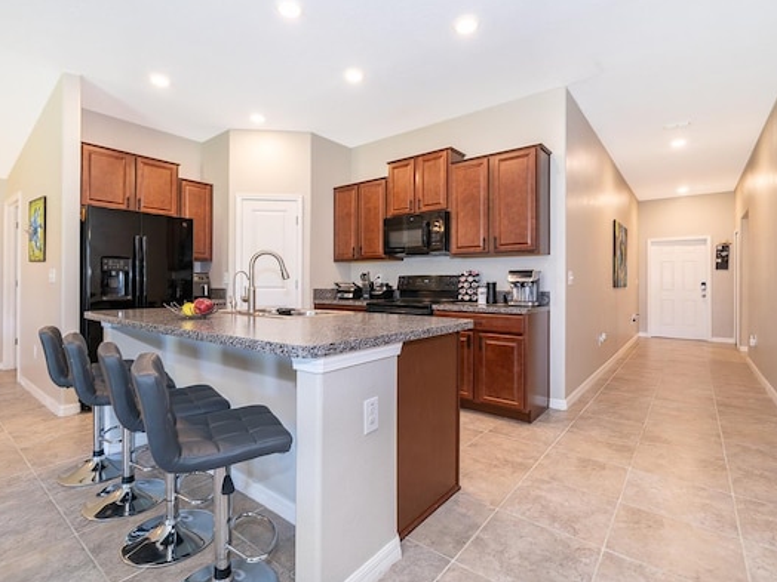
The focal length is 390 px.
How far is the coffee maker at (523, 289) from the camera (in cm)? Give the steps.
Edges: (523, 269), (523, 305)
Physical span ≈ 32.6 cm
Apparent span = 305 - 269 = 36 px
Depth = focal length · physical span / apparent span = 390 · 32.6 / 36 = 353.2 cm
